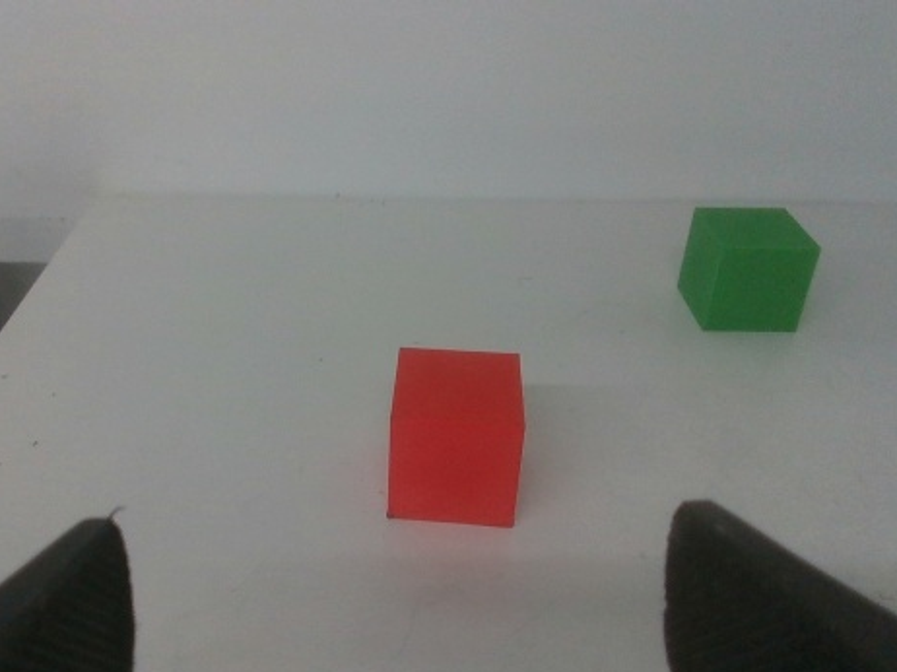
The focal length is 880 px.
Let's figure out how wide the small matte green cube near <748, 268> is. Use cm. Number only.
7.0
Say the depth of the plain white tabletop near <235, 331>. Use cm. Number only.
47.7
Could you work out the distance between the small matte green cube near <748, 268> and the small matte bright-red cube near <457, 437>? Use cm. Number only.
22.4
Quick one: depth of the small matte green cube near <748, 268>? Use cm. Number only.
46.1
Depth of the small matte bright-red cube near <457, 437> from the viewer? Use cm. Number only.
32.9
